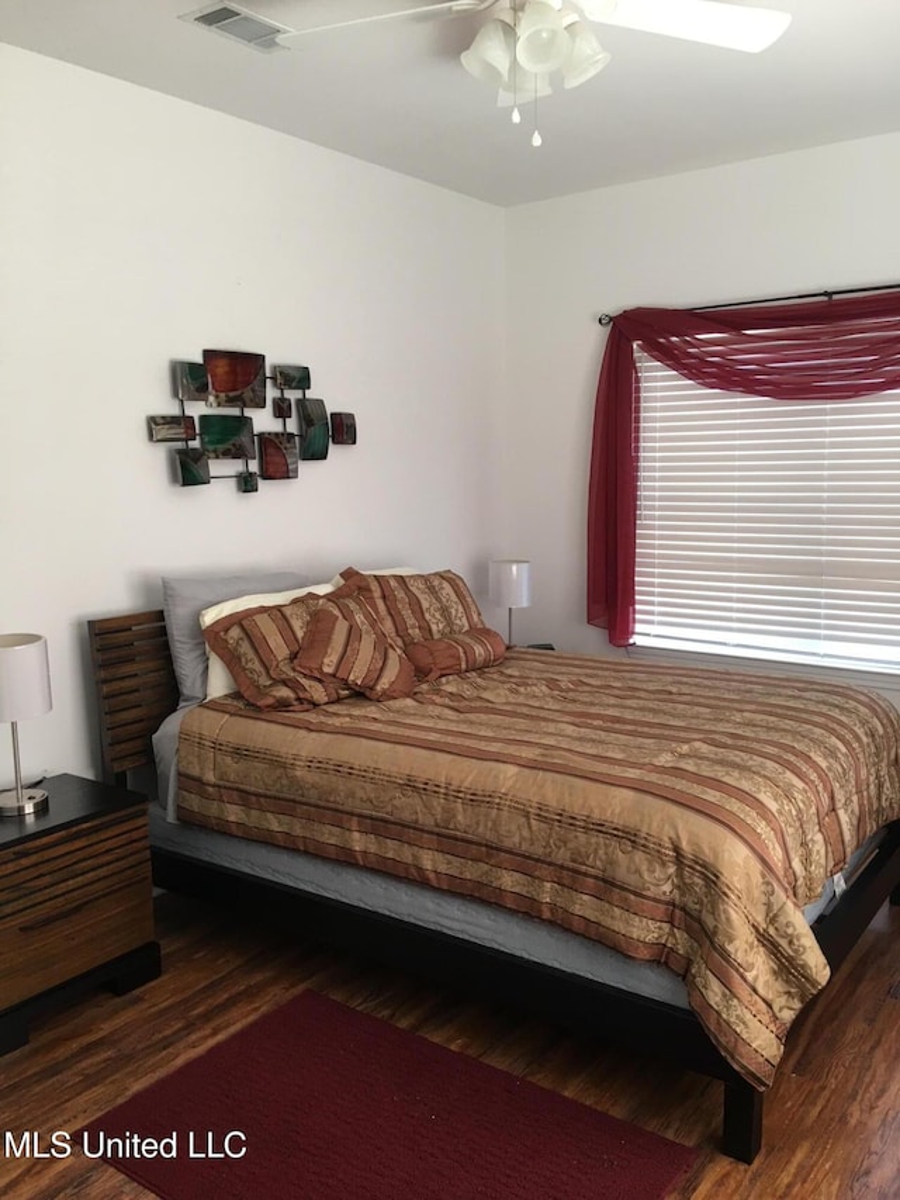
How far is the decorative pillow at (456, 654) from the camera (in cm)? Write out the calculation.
Edges: (411, 664), (506, 643)
Actual span ≈ 34.4 cm
Apparent span = √((506 − 411)² + (664 − 643)²) = 97 px
Focal length ≈ 1010 px
Distance = focal length × actual span ÷ apparent span = 1010 × 34.4 ÷ 97 = 358.2 cm
